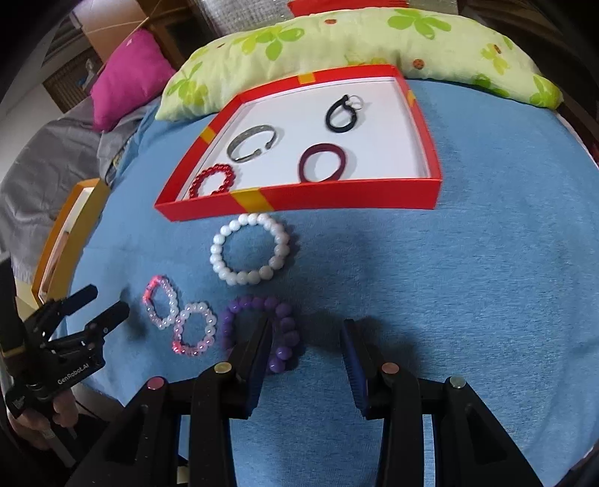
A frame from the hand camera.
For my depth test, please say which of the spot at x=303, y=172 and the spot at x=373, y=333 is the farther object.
the spot at x=303, y=172
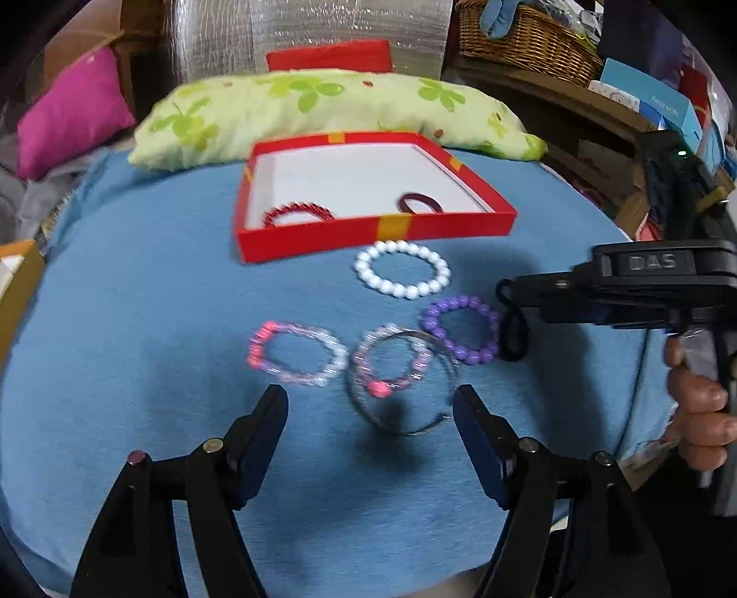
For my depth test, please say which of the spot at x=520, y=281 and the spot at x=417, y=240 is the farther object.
the spot at x=417, y=240
